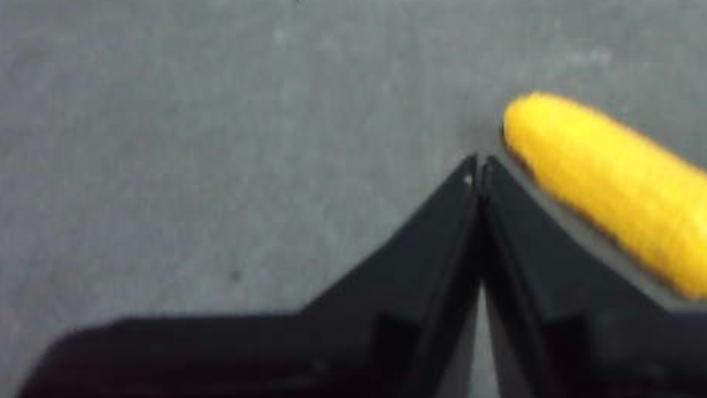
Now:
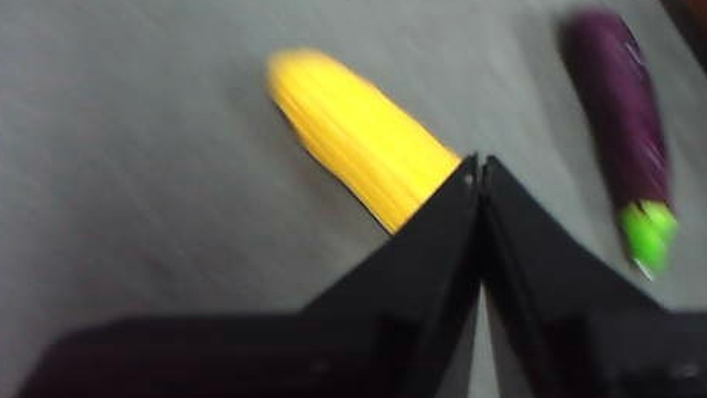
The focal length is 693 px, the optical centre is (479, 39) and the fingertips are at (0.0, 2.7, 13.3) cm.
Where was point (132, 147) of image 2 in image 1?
[383, 177]
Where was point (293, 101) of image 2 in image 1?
[529, 135]
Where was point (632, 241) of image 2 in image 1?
out of view
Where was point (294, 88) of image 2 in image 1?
[528, 121]
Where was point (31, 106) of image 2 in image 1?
[298, 147]
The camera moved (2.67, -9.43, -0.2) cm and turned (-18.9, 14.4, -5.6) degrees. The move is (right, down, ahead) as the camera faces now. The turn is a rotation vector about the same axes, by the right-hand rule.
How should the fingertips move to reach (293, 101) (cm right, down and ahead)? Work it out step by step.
Match in image 1: (529, 135)
Lens distortion: small
Corrected for the turn = (529, 135) rotated by (18.9, -14.4, 5.6) degrees = (353, -101)
Shift in y = -101 - 101 = -202 px
Pixels from centre = -101 - 39 = -140 px
Depth = (focal length × move down - pixels from centre × move ahead) / shift = (693 × (-9.43) - (-140) × (-0.2)) / (-202) = (-6534.99 - 28) / (-202) = -6562.99 / (-202) = 32.5 cm
Right of the camera = (x - centre x) × depth / focal length = (293 - 479) × 32.5 / 693 = -8.7 cm
Down from the camera = (y - centre y) × depth / focal length = (101 - 39) × 32.5 / 693 = 2.9 cm
Offset = (right, down, depth) - fingertips = (-8.7, 2.9, 32.5) - (0.0, 2.7, 13.3) = (-8.7, 0.2, 19.2) cm
Would closing now pinch that exact spot? no
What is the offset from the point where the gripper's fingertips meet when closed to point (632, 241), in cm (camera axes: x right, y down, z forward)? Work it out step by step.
Match in image 1: out of view, so can't triangulate
Estimated depth ≈ 35.9 cm
Right of the camera = (x - centre x) × depth / focal length = (632 - 479) × 35.9 / 693 = 7.9 cm
Down from the camera = (y - centre y) × depth / focal length = (241 - 39) × 35.9 / 693 = 10.5 cm
Offset = (right, down, depth) - fingertips = (7.9, 10.5, 35.9) - (0.0, 2.7, 13.3) = (7.9, 7.8, 22.6) cm
Would closing now pinch that exact spot? no
